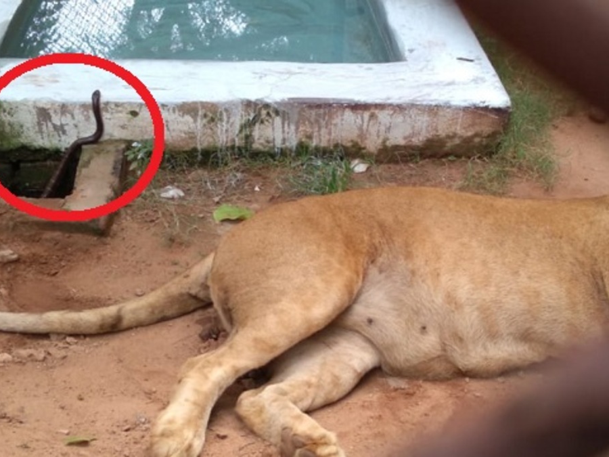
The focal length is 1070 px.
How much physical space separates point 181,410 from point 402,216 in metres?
1.19

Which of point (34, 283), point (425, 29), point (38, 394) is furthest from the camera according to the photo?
point (425, 29)

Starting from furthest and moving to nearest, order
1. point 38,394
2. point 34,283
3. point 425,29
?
point 425,29
point 34,283
point 38,394

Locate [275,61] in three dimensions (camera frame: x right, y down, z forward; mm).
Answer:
(-167, -949, 6096)

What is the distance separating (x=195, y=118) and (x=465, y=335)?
6.38 feet

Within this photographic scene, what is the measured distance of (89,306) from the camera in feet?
14.8

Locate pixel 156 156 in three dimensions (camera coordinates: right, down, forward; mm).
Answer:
(-726, -353, 5295)

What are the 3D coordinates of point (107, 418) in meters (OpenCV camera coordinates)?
(-0.69, 0.66, 3.77)

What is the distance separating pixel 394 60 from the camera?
6.17m

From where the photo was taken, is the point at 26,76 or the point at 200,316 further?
the point at 26,76

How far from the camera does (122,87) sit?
5354 millimetres

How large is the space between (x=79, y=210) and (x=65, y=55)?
1.28 metres

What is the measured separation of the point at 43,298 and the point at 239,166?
1.31 m

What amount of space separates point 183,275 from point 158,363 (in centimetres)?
39

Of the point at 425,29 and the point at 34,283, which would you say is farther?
the point at 425,29

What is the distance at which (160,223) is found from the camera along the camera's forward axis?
5.09 m

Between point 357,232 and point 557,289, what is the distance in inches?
31.1

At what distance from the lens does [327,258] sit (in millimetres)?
4023

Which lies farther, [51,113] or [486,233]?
[51,113]

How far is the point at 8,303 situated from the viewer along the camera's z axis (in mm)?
4487

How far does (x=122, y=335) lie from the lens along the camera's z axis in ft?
14.0

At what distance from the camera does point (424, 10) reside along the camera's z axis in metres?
6.40

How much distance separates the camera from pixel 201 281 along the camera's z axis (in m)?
4.33
